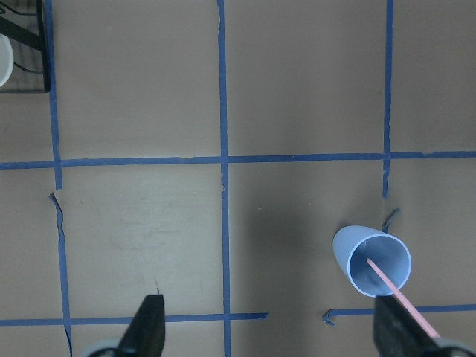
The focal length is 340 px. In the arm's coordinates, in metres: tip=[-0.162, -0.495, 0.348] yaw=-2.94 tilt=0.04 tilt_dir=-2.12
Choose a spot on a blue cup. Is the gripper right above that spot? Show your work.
Blue cup: at (358, 243)
Where the gripper would land: (242, 200)
Gap right in the image ≈ 0.139 m
Gap up in the image ≈ -0.042 m
Image right, in the arm's axes = (cos(yaw), sin(yaw)) = (cos(-2.94), sin(-2.94)) = (-0.980, -0.200)
Image up, in the arm's axes = (-sin(yaw), cos(yaw)) = (0.200, -0.980)
Move = gap right · image right + gap up · image up = 0.139 · (-0.980, -0.200) + (-0.042) · (0.200, -0.980) = (-0.145, 0.013) m
New position = tip + move = (-0.162, -0.495) + (-0.145, 0.013) = (-0.307, -0.482) m
Distance to move = √((-0.145)² + 0.013²) = 0.146 m
Lined up (within 0.02 m)? 0.146 ≥ 0.02, so no
